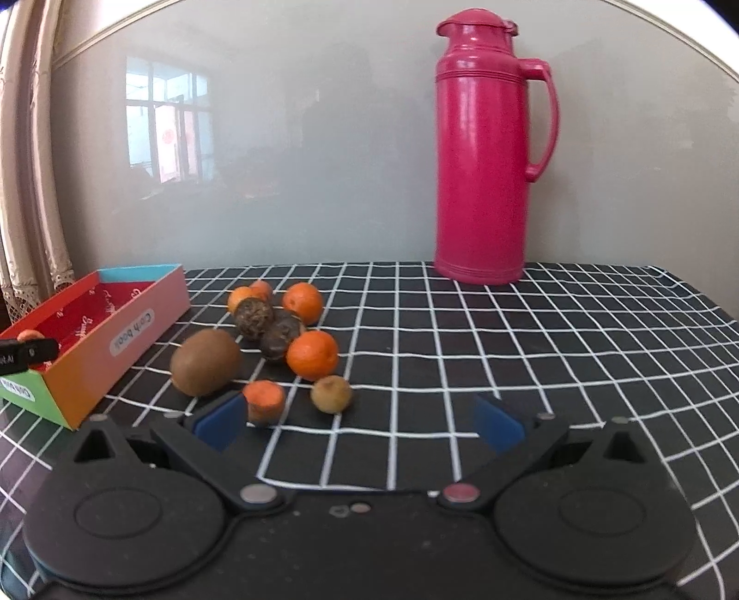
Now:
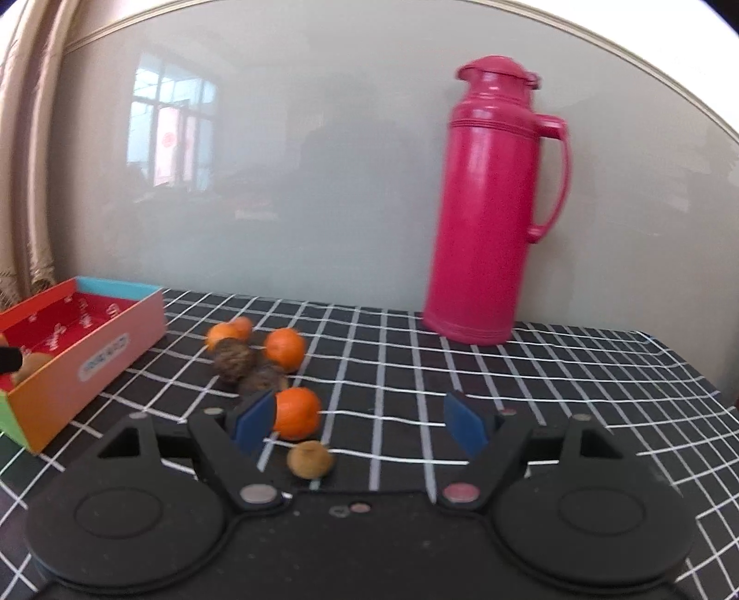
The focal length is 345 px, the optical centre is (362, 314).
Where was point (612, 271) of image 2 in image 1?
[617, 207]
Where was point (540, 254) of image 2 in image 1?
[542, 195]
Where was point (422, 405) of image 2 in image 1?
[438, 341]
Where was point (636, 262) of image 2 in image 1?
[640, 197]
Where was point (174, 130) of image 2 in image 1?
[173, 127]
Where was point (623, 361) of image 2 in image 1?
[639, 294]
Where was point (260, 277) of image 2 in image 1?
[275, 247]
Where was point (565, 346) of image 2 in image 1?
[579, 282]
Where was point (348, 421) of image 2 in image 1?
[366, 359]
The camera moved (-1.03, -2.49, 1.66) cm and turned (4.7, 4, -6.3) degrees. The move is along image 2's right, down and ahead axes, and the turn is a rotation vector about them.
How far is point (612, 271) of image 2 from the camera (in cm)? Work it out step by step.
Match in image 1: (617, 207)
Lens distortion: too large to triangulate
Depth ≈ 50.2 cm
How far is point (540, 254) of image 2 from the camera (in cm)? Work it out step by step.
Match in image 1: (542, 195)
Lens distortion: too large to triangulate
Depth ≈ 50.5 cm
